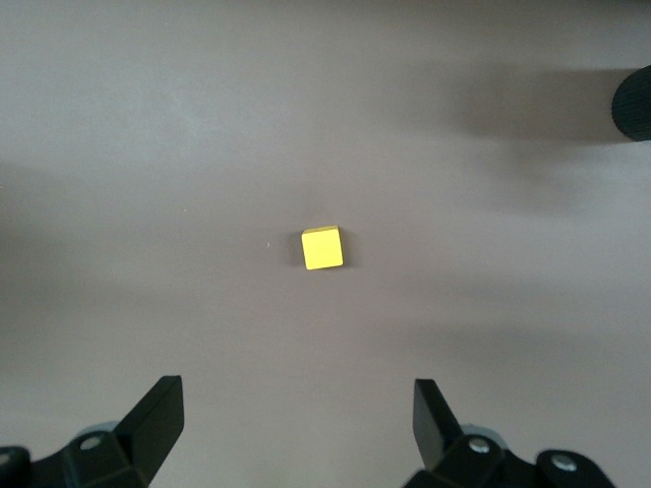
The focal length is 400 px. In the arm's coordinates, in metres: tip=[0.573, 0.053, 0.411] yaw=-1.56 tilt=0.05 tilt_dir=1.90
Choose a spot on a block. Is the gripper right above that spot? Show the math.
Block: pixel (321, 249)
Where the gripper would land: (329, 255)
Offset right in the picture: about -0.010 m
Offset up in the picture: about 0.008 m
Picture right, in the arm's axes = (cos(yaw), sin(yaw)) = (cos(-1.56), sin(-1.56)) = (0.011, -1.000)
Picture up, in the arm's axes = (-sin(yaw), cos(yaw)) = (1.000, 0.011)
Move = offset right * picture right + offset up * picture up = -0.010 * (0.011, -1.000) + 0.008 * (1.000, 0.011) = (0.008, 0.010) m
Target = tip + move = (0.573, 0.053) + (0.008, 0.010) = (0.581, 0.063) m
Length of the move = sqrt(0.008^2 + 0.010^2) = 0.013 m
Lined up (within 0.02 m)? 0.013 < 0.02, so yes
